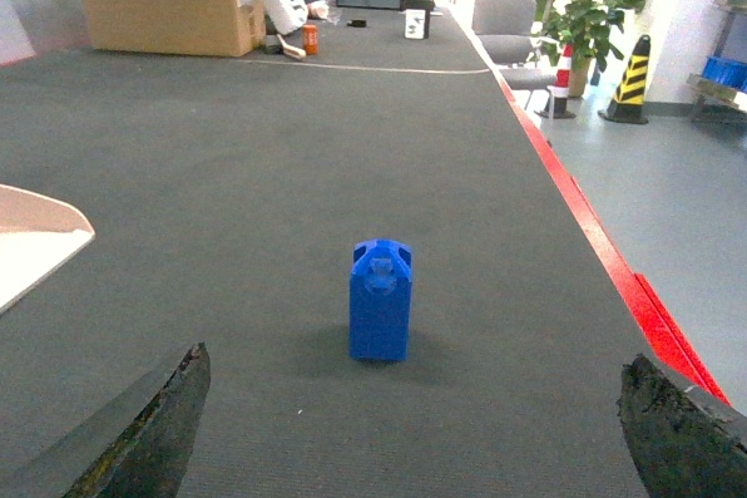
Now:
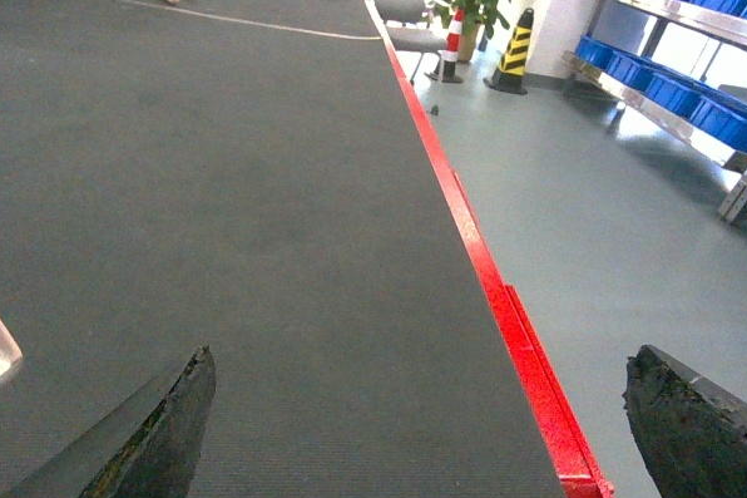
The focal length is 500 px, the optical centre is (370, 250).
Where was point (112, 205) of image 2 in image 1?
[260, 211]
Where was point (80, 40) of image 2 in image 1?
[228, 93]
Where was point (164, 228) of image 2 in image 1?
[304, 227]
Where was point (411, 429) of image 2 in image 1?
[542, 389]
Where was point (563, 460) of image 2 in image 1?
hidden
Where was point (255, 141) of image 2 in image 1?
[378, 160]
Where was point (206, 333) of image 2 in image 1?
[341, 305]
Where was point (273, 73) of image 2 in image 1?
[391, 106]
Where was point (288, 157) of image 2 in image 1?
[409, 171]
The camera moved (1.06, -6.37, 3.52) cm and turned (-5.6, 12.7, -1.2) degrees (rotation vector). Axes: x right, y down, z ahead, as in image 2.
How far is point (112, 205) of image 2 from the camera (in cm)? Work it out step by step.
Same point in image 1: (260, 211)
Lens distortion: small
With the camera's turn undone = (260, 211) rotated by (5.6, -12.7, 1.2) degrees = (135, 152)
Parallax in y = 152 - 205 = -53 px
Pixels from centre = 152 - 250 = -98 px
Depth = (focal length * move down - pixels from centre * move ahead) / parallax = (500 * (-6.37) - (-98) * 3.52) / (-53) = (-3185 - (-344.96)) / (-53) = -2840.04 / (-53) = 53.6 cm
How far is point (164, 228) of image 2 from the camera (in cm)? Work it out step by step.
Same point in image 1: (304, 227)
Lens distortion: small
With the camera's turn undone = (304, 227) rotated by (5.6, -12.7, 1.2) degrees = (186, 172)
Parallax in y = 172 - 228 = -56 px
Pixels from centre = 172 - 250 = -78 px
Depth = (focal length * move down - pixels from centre * move ahead) / parallax = (500 * (-6.37) - (-78) * 3.52) / (-56) = (-3185 - (-274.56)) / (-56) = -2910.44 / (-56) = 52.0 cm
